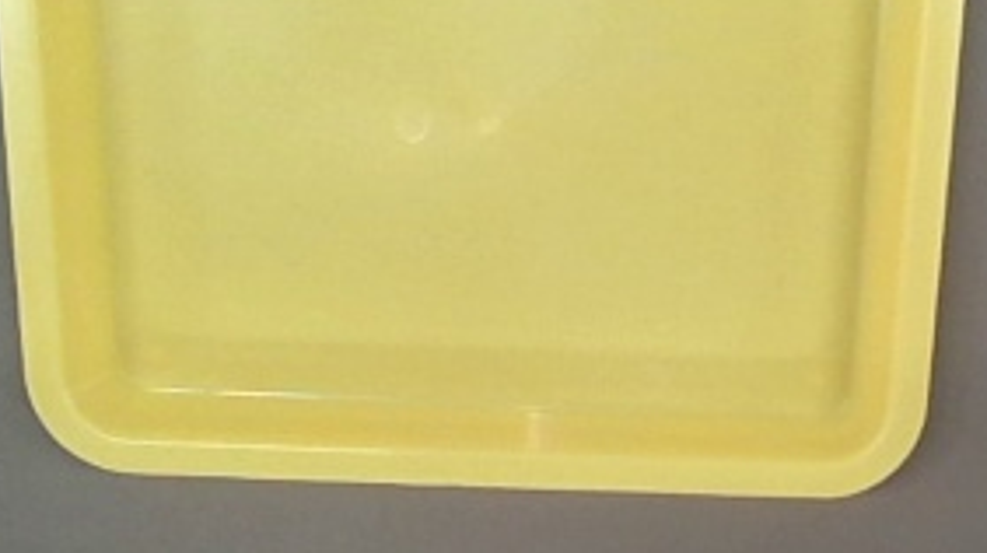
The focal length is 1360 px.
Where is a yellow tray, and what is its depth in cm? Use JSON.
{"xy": [484, 89], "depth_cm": 50.1}
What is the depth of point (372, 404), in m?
0.528
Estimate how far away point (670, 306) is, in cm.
52.3
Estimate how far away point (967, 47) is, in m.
0.499
